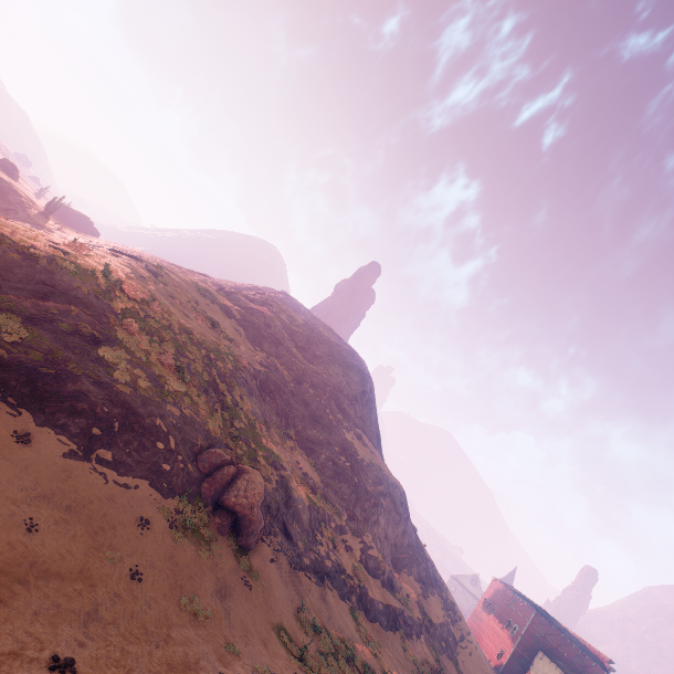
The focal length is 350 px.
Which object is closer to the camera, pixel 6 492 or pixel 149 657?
pixel 149 657

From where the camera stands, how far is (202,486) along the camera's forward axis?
18.8m

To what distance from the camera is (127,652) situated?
30.0 feet

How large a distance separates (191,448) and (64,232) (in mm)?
47961

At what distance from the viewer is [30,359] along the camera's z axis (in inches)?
597

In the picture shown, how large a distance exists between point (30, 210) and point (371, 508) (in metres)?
60.3

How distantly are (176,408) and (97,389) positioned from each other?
14.6 feet

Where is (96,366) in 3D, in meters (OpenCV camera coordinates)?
(-11.75, 1.47, 17.40)

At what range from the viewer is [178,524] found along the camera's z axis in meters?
16.0

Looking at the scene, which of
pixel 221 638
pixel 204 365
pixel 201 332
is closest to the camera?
pixel 221 638

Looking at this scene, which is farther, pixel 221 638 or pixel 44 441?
pixel 44 441

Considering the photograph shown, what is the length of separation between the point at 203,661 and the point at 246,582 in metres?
6.62

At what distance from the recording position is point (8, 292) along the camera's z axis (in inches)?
657

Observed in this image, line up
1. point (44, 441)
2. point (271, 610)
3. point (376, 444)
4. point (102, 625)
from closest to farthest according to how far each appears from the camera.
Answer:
point (102, 625) < point (44, 441) < point (271, 610) < point (376, 444)

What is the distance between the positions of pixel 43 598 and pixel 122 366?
1148 cm

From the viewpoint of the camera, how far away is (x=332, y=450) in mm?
39393

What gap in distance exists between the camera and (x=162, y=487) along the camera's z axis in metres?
16.7

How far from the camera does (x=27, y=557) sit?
9.50m

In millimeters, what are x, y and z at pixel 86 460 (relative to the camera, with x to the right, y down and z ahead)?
(-10144, 5018, 14372)

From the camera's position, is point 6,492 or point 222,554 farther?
point 222,554

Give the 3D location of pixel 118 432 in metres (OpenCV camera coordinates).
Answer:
(-9.96, 4.39, 16.18)

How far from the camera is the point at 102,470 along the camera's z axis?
14.6m

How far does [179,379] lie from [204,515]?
852 centimetres
